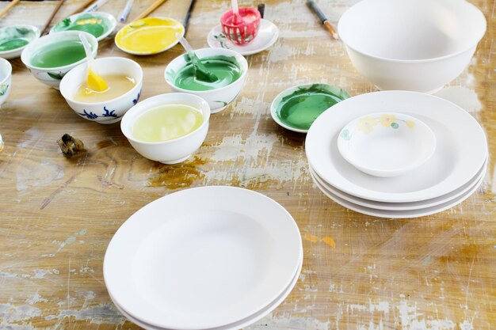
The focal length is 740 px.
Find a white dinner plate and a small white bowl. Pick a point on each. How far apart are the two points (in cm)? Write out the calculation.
White dinner plate: at (417, 181), depth ≈ 84.3 cm
Small white bowl: at (386, 143), depth ≈ 89.6 cm
Difference in the image plane ≈ 5.2 cm
Depth difference = 89.6 − 84.3 = 5.3 cm
Straight-line distance = √(difference in the image plane² + depth difference²) = √(5.2² + 5.3²) = 7.4 cm
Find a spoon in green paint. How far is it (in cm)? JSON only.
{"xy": [196, 62], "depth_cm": 105.2}
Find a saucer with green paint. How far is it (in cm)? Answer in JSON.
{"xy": [304, 104], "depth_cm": 100.5}
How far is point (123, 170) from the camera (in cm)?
96.5
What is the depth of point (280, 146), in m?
0.969
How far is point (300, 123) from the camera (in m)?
0.976
